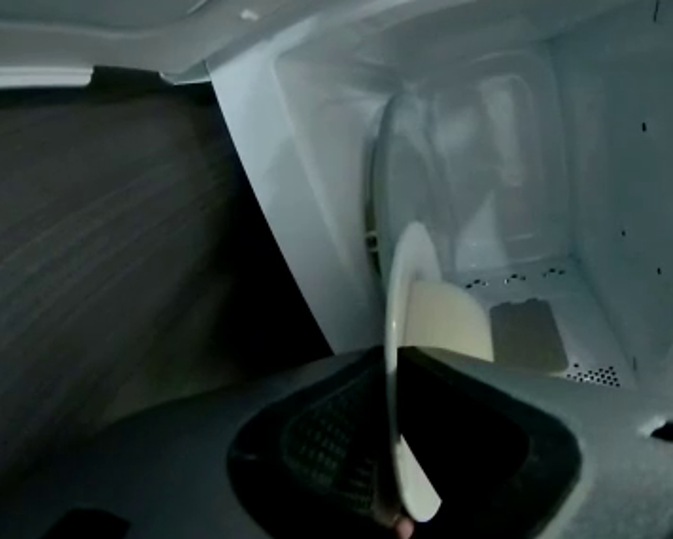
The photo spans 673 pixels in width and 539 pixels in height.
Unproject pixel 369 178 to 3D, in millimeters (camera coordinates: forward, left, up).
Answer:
(154, -18, 51)

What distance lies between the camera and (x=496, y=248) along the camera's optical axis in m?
0.36

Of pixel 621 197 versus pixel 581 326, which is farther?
pixel 581 326

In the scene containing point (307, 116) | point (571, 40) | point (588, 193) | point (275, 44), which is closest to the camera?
point (275, 44)

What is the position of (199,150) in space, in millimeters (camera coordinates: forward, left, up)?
(109, 58, 47)

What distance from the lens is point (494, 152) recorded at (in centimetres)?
29.4

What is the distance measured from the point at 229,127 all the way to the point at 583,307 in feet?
1.16

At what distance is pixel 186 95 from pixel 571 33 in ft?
0.95

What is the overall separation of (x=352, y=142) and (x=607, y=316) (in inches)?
11.81

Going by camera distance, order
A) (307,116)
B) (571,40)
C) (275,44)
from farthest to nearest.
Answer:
(571,40)
(307,116)
(275,44)

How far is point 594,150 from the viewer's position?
193 millimetres

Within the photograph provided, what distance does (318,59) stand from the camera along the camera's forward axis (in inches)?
3.84

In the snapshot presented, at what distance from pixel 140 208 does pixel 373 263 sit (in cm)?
10.8

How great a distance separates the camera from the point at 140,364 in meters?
0.09

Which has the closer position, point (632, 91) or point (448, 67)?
point (632, 91)

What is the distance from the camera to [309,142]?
0.339 ft

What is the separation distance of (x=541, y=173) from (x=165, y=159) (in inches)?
14.60

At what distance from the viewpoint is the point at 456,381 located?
0.08m

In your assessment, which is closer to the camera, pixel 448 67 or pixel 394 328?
pixel 394 328

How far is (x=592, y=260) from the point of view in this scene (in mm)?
250

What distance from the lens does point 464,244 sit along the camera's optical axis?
1.241 ft

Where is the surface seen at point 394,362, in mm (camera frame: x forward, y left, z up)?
(107, -21, -35)

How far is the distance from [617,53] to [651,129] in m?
0.06
